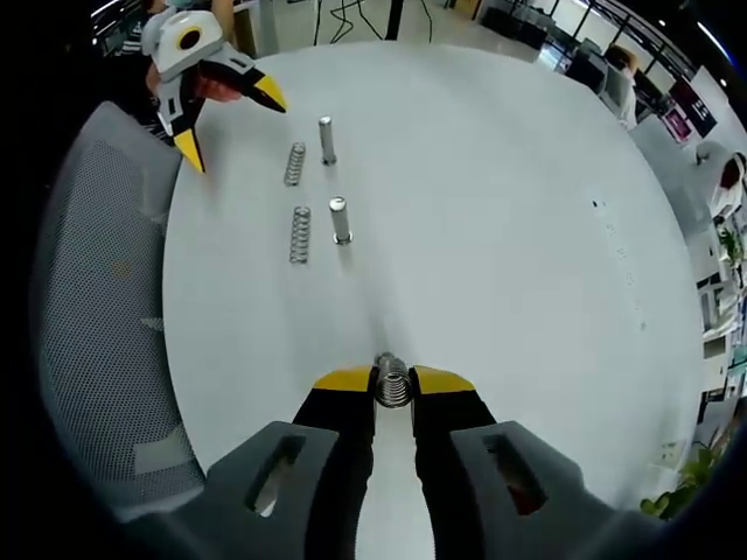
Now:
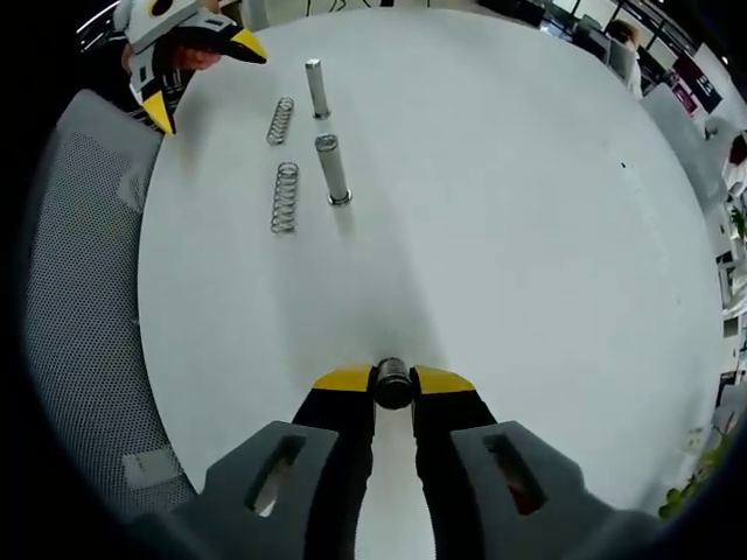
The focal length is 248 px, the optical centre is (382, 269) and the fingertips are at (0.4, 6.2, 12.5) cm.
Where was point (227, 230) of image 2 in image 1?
[249, 257]
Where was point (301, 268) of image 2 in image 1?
[312, 292]
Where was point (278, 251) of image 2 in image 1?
[292, 278]
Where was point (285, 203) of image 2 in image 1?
[300, 239]
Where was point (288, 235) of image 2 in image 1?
[302, 266]
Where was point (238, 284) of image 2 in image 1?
[260, 301]
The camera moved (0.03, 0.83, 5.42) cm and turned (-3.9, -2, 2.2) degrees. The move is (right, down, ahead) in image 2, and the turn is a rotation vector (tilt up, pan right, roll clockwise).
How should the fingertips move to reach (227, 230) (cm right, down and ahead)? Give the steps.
In image 1: (249, 257)
Lens distortion: too large to triangulate
Estimated depth ≈ 15.8 cm
Right of the camera ≈ -11.7 cm
Down from the camera ≈ -3.0 cm
From the fingertips = (right, down, depth) - fingertips = (-11.7, -3.0, 15.8) - (0.4, 6.2, 12.5) = (-12.1, -9.2, 3.3) cm
Would the fingertips close on that exact spot? no
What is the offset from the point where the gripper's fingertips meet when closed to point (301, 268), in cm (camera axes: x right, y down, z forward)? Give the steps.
In image 1: (312, 292)
Lens distortion: small
Without the rotation = (312, 292) rotated by (3.9, 2, -2.2) degrees = (322, 277)
Parallax in x = 322 - 301 = 21 px
Pixels from centre = 322 - 382 = -60 px
Depth = (focal length × move right - pixels from centre × move ahead) / parallax = (248 × 0.03 - (-60) × 5.42) / 21 = (7.44 - (-325.2)) / 21 = 332.64 / 21 = 15.8 cm
Right of the camera ≈ -5.4 cm
Down from the camera ≈ -0.1 cm
From the fingertips = (right, down, depth) - fingertips = (-5.4, -0.1, 15.8) - (0.4, 6.2, 12.5) = (-5.8, -6.3, 3.3) cm
Would the fingertips close on that exact spot? no
